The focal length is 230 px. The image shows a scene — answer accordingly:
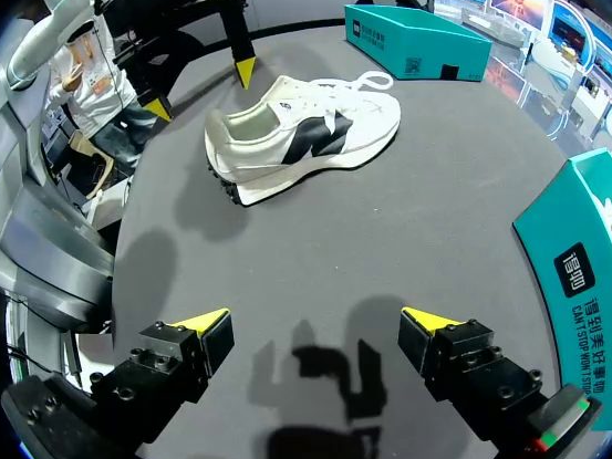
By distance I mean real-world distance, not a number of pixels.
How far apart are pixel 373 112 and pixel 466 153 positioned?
179 mm

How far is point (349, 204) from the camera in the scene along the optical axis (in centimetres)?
28.9

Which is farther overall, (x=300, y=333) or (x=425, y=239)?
(x=425, y=239)

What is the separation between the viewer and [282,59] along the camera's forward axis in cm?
55.6

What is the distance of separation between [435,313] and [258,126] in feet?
0.990

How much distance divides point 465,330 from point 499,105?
2.042 feet

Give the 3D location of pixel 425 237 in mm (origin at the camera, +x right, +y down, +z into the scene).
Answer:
(142, 9, 254)

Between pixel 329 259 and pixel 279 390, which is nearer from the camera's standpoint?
pixel 279 390

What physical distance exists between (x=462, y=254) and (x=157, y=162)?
544mm

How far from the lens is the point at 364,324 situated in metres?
0.219

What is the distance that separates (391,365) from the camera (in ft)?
0.638

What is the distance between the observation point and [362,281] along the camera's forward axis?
24.2 cm

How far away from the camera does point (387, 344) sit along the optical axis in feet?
0.674

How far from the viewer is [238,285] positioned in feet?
0.845

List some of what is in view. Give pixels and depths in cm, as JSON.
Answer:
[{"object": "sneaker", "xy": [306, 135], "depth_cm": 25.5}]

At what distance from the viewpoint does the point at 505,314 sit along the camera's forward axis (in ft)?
0.619

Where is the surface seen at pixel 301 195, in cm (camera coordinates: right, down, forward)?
(-0.6, -4.5, 30.6)

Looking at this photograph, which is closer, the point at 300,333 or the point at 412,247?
the point at 300,333
